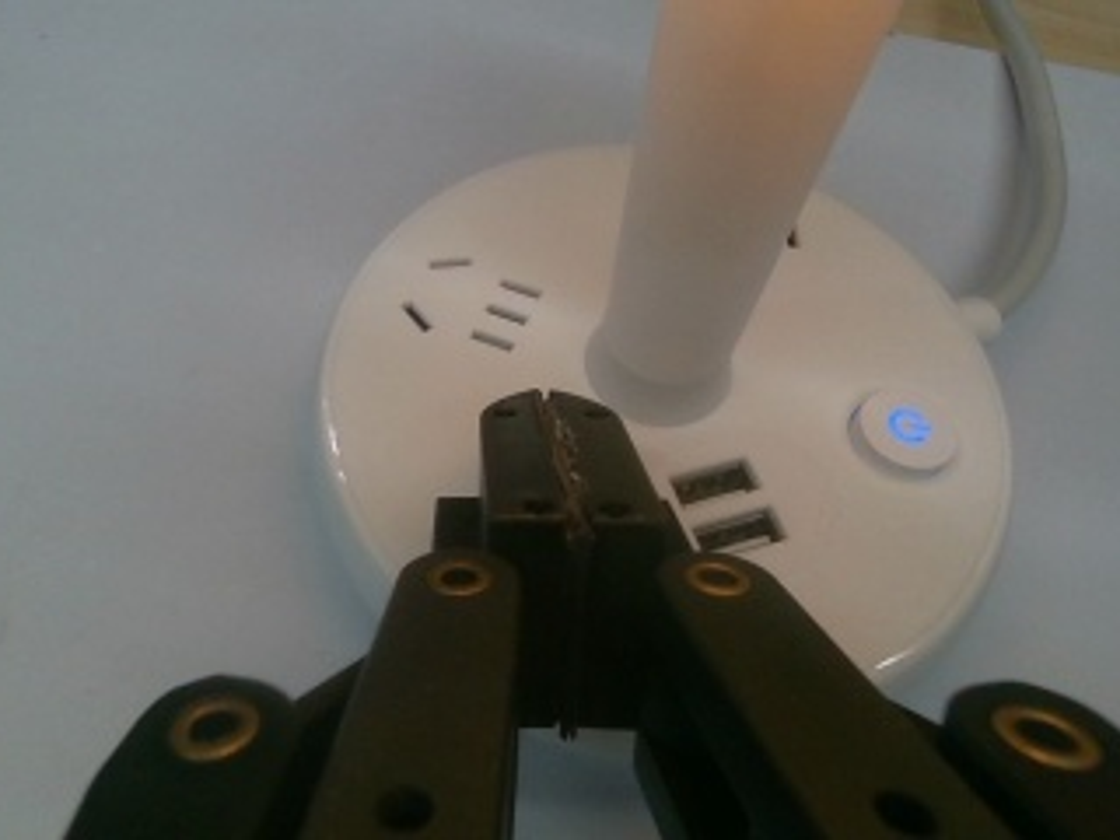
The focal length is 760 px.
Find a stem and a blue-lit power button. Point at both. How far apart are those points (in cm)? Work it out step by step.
Stem: at (726, 194), depth ≈ 8.4 cm
Blue-lit power button: at (904, 428), depth ≈ 12.0 cm
Difference across the image ≈ 4.8 cm
Depth difference = 12.0 - 8.4 = 3.6 cm
Straight-line distance = sqrt(difference across the image^2 + depth difference^2) = sqrt(4.8^2 + 3.6^2) = 6.0 cm
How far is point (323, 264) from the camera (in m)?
0.181
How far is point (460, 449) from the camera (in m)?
0.122
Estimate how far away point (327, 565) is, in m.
0.143
